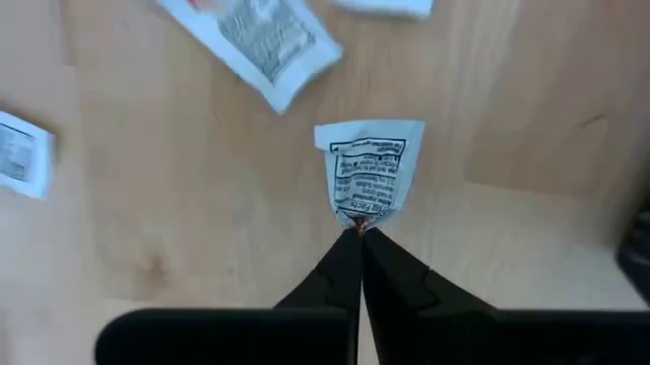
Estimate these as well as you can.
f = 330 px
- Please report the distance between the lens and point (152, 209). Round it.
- About 13cm.
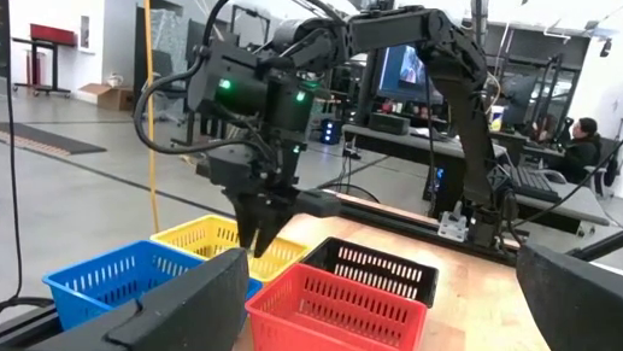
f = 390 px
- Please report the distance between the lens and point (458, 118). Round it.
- About 61cm.
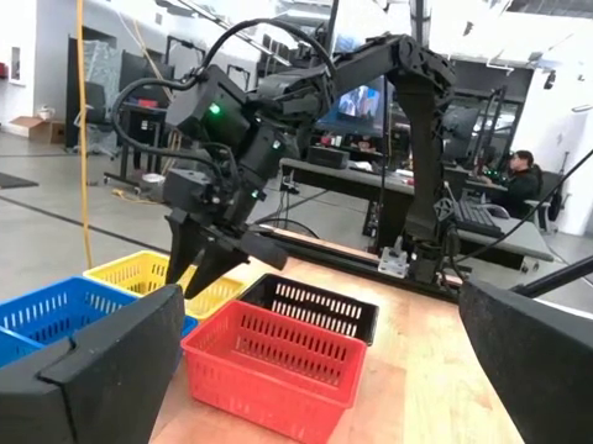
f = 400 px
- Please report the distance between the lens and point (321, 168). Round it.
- About 122cm.
